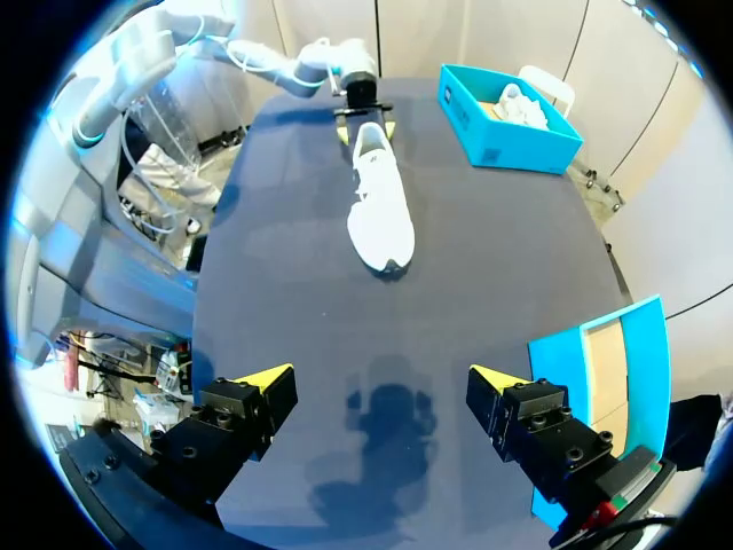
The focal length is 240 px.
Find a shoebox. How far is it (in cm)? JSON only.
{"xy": [497, 143], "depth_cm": 42.6}
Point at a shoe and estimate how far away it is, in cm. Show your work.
Location: (380, 228)
Edge pixels: (354, 204), (403, 191)
Span in pixels = sqrt((403 - 354)^2 + (204 - 191)^2) = 51 px
True span: about 8.3 cm
Depth = focal length * true span / span in pixels = 240 * 8.3 / 51 = 39.1 cm
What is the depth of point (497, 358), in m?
0.353
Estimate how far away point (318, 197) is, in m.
0.477
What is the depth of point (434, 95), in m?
0.635
